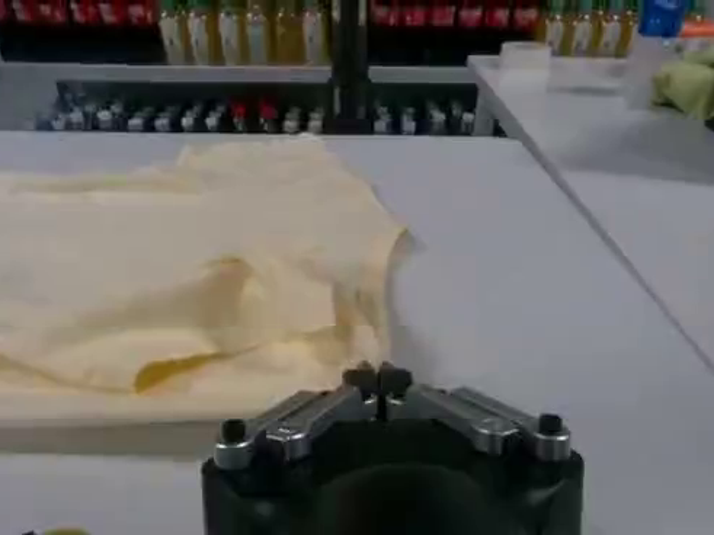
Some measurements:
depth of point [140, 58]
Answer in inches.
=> 50 in.
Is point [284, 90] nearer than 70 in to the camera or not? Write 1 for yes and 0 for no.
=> 1
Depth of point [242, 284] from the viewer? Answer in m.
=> It's 0.30 m away.
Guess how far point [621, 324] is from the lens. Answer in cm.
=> About 31 cm from the camera.
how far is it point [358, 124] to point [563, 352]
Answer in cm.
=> About 108 cm apart.
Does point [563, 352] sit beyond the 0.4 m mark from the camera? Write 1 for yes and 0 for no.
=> 0
